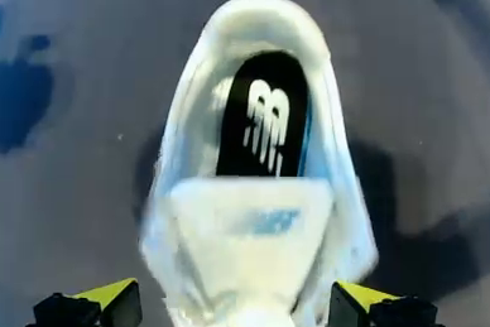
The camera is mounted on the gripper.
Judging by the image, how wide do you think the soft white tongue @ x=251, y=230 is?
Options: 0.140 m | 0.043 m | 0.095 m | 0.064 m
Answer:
0.064 m
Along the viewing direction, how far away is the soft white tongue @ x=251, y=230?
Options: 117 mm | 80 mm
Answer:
117 mm
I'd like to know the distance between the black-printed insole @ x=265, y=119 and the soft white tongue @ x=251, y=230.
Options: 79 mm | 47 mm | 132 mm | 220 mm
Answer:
79 mm
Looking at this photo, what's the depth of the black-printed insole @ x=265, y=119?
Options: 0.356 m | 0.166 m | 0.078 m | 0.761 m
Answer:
0.166 m
